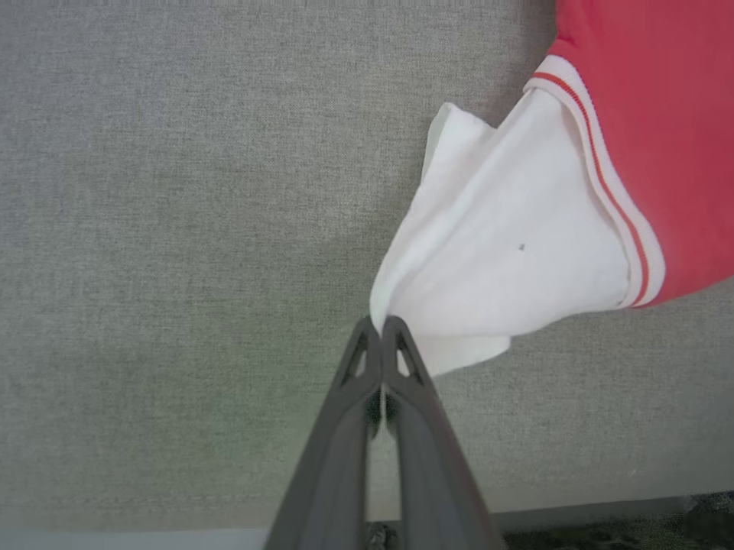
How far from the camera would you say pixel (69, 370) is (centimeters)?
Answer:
15.7 cm
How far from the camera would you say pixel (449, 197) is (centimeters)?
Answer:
13.7 cm
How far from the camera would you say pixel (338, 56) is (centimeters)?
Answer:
17.1 cm
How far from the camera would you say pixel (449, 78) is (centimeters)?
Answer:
17.1 cm
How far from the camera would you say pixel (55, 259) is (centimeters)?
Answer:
16.0 cm
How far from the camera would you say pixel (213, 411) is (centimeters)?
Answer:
15.8 cm
